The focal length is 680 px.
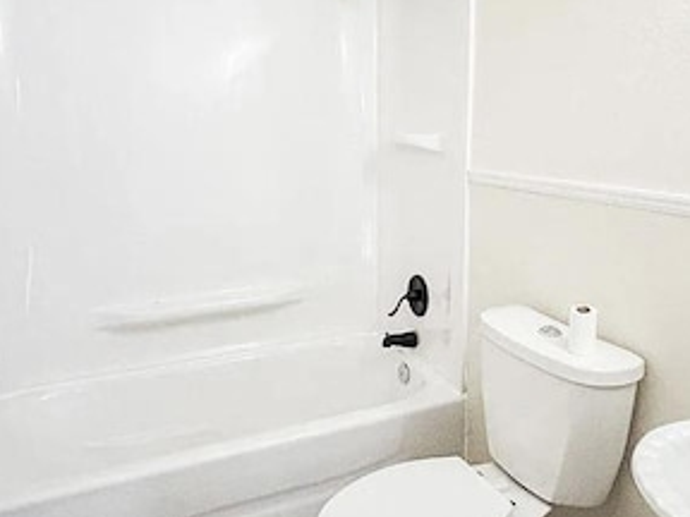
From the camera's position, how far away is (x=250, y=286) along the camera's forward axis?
2683 millimetres

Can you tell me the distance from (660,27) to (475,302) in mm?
1036

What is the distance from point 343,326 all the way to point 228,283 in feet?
1.69

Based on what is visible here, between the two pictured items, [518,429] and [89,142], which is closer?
[518,429]

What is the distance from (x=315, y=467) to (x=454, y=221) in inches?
35.0

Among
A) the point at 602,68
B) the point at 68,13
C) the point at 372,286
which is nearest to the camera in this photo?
the point at 602,68

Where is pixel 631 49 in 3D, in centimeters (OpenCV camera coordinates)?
(66, -48, 146)

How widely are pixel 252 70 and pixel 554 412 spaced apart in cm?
170

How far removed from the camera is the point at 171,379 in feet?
8.43

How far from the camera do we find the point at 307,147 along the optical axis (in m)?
2.68

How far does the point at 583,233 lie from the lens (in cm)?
166

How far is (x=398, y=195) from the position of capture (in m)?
2.65

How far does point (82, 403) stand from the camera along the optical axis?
2.46m

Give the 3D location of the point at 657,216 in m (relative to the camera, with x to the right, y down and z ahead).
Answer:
(0.70, -0.09, 1.43)

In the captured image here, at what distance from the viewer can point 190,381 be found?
2.59 m

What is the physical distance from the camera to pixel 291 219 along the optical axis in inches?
106

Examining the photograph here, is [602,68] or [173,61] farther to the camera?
[173,61]

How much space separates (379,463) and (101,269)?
118 centimetres

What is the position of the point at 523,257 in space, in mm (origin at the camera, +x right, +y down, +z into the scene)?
(517, -6, 1889)

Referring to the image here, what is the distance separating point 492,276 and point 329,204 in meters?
0.91

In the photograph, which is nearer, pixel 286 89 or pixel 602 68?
pixel 602 68

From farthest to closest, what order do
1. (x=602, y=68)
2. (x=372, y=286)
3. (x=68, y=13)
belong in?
1. (x=372, y=286)
2. (x=68, y=13)
3. (x=602, y=68)

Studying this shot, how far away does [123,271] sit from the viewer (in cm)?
250
